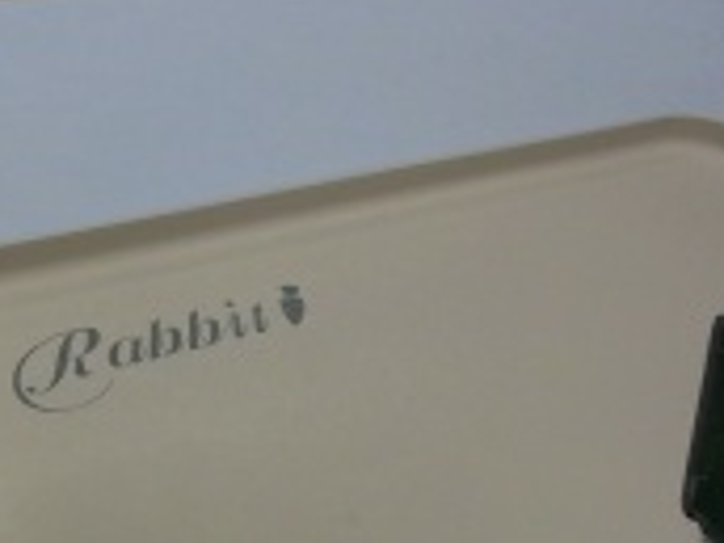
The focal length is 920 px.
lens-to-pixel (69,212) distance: 33.2 centimeters.
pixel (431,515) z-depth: 25.2 centimeters.
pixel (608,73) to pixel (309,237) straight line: 24.5 centimeters.
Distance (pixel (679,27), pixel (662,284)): 28.4 centimeters.
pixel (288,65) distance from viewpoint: 45.7 centimeters.
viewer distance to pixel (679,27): 58.4 centimeters.
